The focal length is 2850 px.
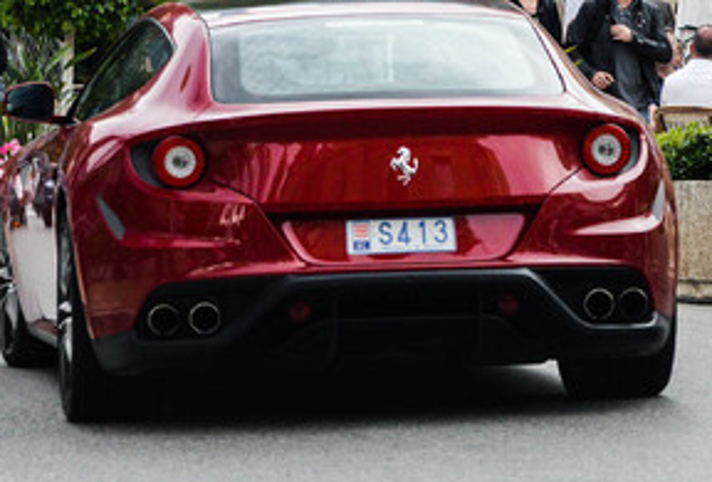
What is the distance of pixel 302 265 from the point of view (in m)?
8.66

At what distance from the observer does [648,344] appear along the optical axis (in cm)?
915

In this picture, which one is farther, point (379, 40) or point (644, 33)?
point (644, 33)

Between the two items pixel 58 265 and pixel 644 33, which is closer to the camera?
pixel 58 265

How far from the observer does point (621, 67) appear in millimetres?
16508

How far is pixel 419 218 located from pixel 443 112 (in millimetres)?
336

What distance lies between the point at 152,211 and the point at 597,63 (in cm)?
812

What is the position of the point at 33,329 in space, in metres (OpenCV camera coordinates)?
(-1.19, 0.33, 10.55)

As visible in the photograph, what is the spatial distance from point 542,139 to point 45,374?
306 cm

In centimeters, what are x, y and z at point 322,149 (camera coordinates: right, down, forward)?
(-10, -28, 871)

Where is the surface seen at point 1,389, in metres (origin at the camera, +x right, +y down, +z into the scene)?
(-1.31, 0.55, 10.59)

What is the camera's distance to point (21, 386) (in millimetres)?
10680

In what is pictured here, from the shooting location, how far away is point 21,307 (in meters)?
10.9

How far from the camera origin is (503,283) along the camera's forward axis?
8744mm

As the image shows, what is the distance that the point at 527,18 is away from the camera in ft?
31.6

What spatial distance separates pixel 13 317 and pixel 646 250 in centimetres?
318

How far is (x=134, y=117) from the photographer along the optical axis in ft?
29.5

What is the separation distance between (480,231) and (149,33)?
69.8 inches

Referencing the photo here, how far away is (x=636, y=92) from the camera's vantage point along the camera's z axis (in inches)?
649

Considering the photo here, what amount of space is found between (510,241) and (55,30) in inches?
651

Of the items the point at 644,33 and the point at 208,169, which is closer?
the point at 208,169
